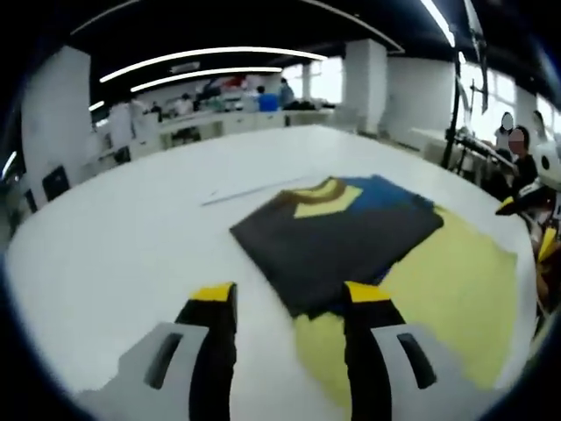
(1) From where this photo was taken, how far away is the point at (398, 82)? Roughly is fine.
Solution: 3.2 metres
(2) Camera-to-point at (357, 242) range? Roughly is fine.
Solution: 0.2 metres
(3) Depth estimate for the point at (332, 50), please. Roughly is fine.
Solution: 3.7 metres
